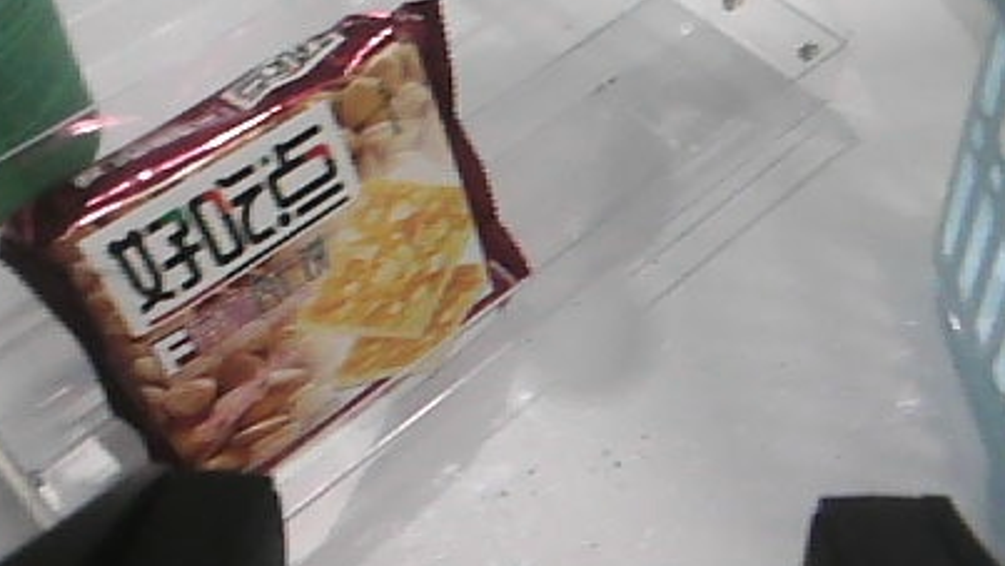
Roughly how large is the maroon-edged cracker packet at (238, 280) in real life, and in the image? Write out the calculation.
True span ≈ 13.6 cm
Edges: (97, 366), (468, 142)
Span in the image = √((468 - 97)² + (366 - 142)²) = 433 px
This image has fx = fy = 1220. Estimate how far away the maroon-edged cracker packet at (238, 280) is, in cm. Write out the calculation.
Distance = focal length × true span / span in the image = 1220 × 13.6 / 433 = 38.3 cm
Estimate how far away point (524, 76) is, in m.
0.541
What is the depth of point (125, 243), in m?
0.334
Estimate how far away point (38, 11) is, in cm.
33.1
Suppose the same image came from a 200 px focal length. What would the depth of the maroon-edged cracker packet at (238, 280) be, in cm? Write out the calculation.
Distance = focal length × true span / span in the image = 200 × 13.6 / 433 = 6.3 cm
